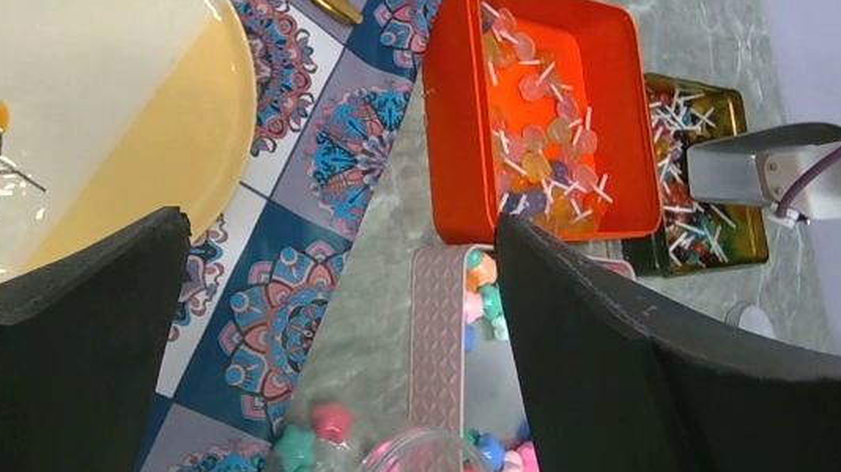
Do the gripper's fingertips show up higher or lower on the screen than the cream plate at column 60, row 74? Lower
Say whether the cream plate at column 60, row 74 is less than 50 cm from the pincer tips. Yes
